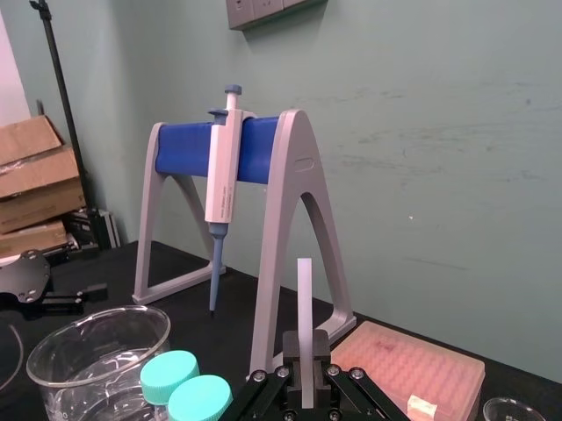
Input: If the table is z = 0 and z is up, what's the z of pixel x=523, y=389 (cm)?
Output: ~0.0 centimeters
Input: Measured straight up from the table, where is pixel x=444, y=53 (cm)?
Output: ~34.2 centimeters
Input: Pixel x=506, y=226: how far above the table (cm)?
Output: ~5.7 centimeters
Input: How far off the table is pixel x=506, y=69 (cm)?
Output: ~30.6 centimeters
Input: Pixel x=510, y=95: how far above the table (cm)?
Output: ~26.8 centimeters
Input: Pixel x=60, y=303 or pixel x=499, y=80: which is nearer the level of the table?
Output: Pixel x=60, y=303
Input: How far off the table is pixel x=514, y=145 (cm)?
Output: ~19.1 centimeters
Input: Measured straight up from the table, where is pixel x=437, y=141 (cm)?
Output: ~19.9 centimeters
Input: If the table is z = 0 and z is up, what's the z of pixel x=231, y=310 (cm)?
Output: ~0.0 centimeters
